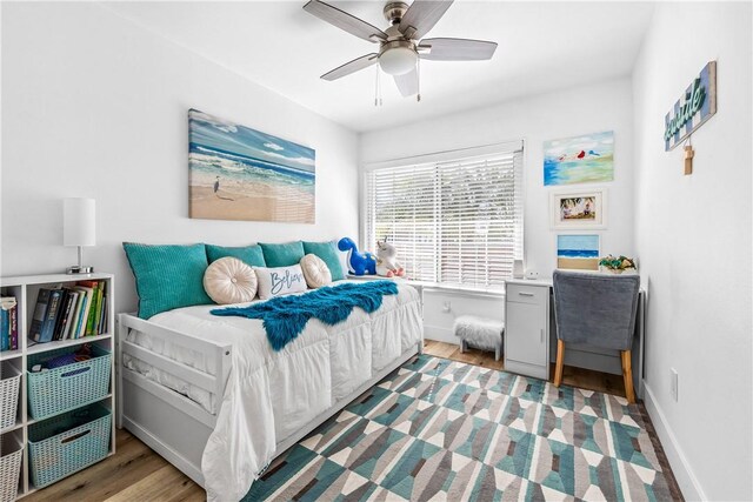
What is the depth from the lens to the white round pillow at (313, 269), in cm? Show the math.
Edge pixels: (310, 253), (321, 286)
Actual size across the view ≈ 32.2 cm
Size in pixels = √((321 - 310)² + (286 - 253)²) = 35 px
Focal length ≈ 330 px
Depth = focal length × actual size / size in pixels = 330 × 32.2 / 35 = 303.6 cm
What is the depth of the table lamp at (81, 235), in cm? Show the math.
Edge pixels: (79, 197), (79, 273)
Actual size across the view ≈ 40.2 cm
Size in pixels = 273 - 197 = 76 px
Depth = focal length × actual size / size in pixels = 330 × 40.2 / 76 = 174.6 cm
